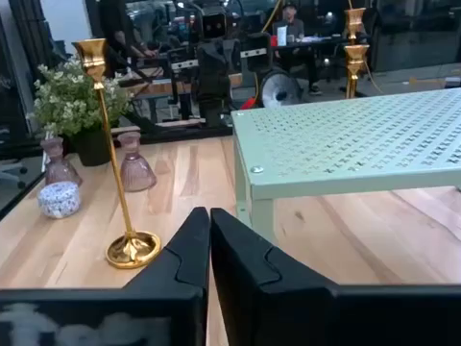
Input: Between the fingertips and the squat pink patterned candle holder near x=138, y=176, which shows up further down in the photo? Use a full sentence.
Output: In the photo, the fingertips appear further down.
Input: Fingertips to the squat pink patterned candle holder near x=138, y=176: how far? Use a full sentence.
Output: The separation between the fingertips and the squat pink patterned candle holder near x=138, y=176 measures 17.3in.
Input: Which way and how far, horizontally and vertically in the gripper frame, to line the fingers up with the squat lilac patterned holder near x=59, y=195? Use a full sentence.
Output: The alignment correction needed for the squat lilac patterned holder near x=59, y=195 in the gripper frame is 7.8in left and 5.5in down.
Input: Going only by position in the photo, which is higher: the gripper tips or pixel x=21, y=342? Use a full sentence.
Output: The gripper tips are higher in the photo.
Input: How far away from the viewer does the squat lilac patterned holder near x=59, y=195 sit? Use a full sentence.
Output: Relative to the camera, the squat lilac patterned holder near x=59, y=195 sits at a depth of 18.3in.
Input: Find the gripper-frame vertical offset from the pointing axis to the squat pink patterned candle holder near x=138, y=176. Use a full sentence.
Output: The up/down move of the end effector in its own frame that lines it up with the squat pink patterned candle holder near x=138, y=176 is 5.5in down.
